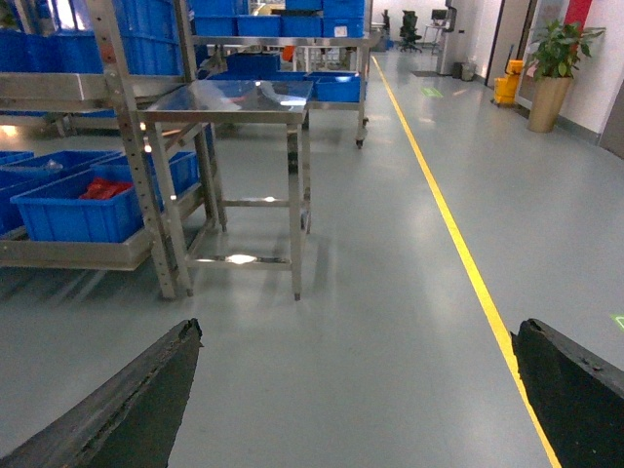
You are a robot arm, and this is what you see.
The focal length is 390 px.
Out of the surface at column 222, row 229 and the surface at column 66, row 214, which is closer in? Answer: surface at column 66, row 214
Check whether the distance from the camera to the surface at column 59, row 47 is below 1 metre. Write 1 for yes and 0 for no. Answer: 0
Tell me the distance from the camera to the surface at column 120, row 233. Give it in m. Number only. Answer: 1.40
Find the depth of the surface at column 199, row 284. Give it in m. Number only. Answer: 1.78
